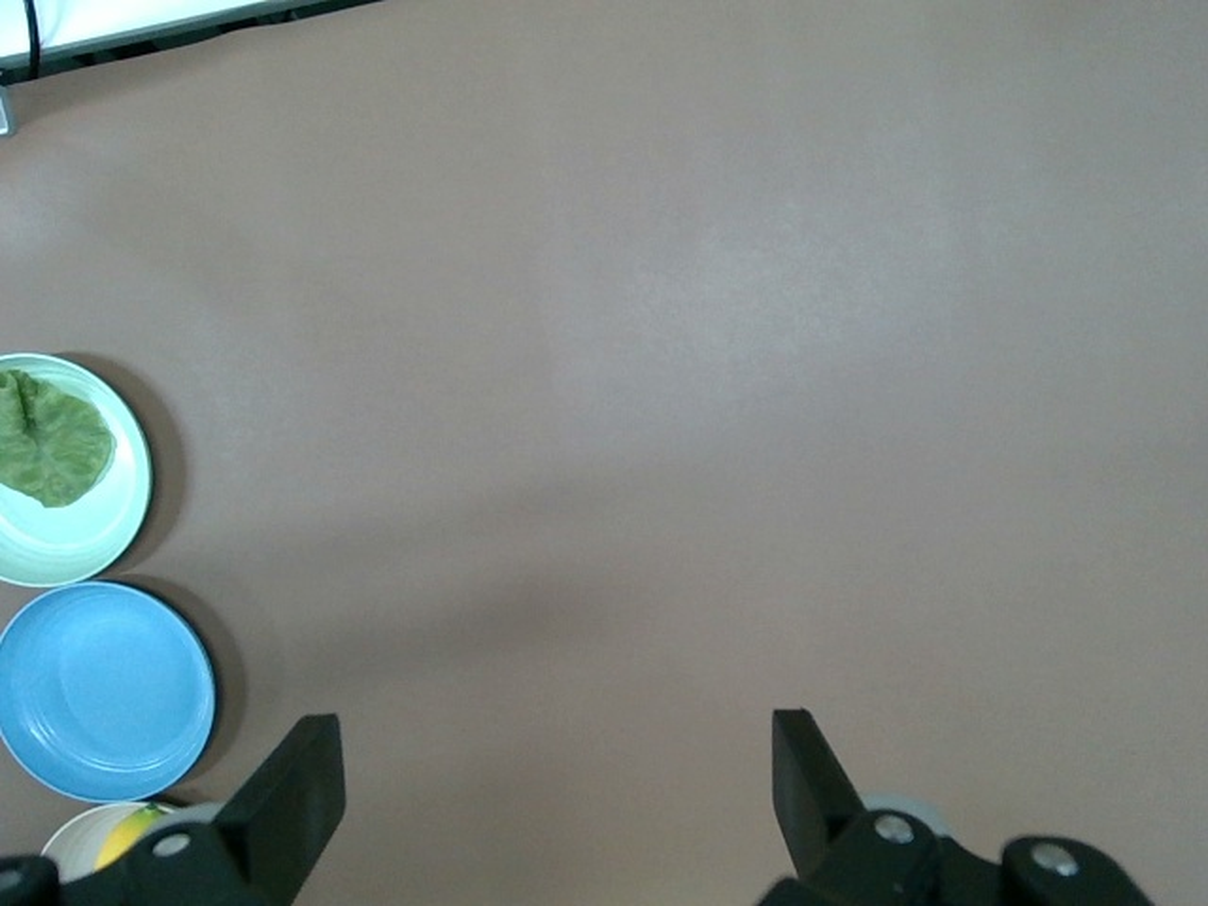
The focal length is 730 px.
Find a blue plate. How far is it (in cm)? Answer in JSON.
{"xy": [106, 678], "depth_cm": 64.2}
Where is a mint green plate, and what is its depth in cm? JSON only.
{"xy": [61, 546], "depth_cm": 63.5}
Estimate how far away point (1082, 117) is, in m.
0.572
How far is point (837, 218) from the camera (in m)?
0.588
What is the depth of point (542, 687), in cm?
63.6
